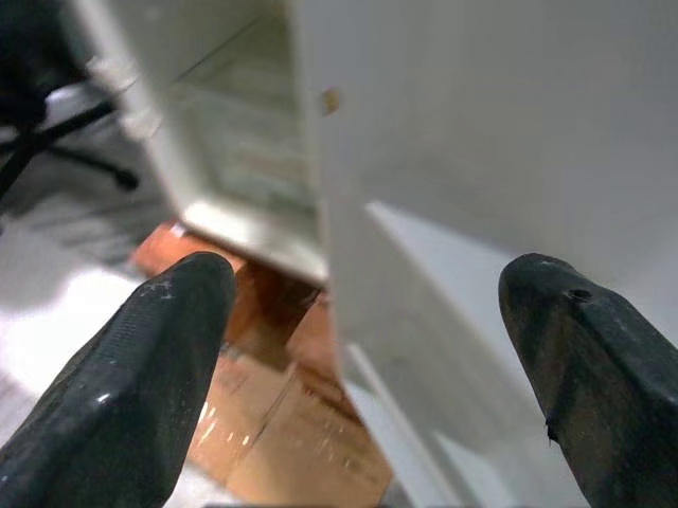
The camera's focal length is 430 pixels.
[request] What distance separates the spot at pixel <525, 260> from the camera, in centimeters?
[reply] About 9.3 centimeters from the camera.
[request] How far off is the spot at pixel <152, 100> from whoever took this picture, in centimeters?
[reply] It's about 62.3 centimeters away.
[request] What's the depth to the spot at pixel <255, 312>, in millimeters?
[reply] I'd estimate 902 millimeters.
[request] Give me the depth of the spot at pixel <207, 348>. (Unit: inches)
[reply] I'd estimate 3.3 inches.
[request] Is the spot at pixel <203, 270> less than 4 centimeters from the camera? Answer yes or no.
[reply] No.
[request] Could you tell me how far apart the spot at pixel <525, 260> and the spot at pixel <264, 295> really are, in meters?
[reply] roughly 0.838 meters
